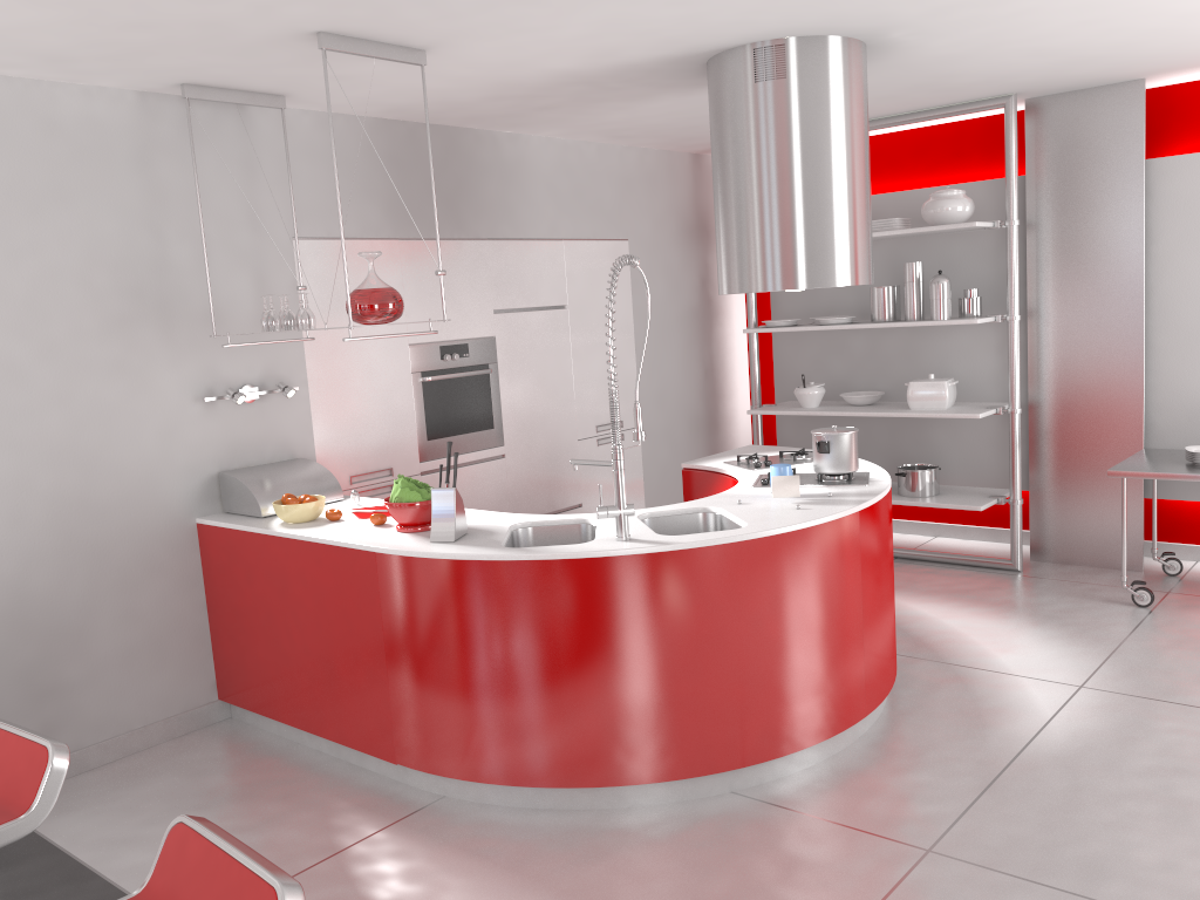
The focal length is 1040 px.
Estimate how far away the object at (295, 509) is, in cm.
411.4
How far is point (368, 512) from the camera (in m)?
4.178
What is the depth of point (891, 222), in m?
6.023
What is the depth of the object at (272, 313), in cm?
403.3
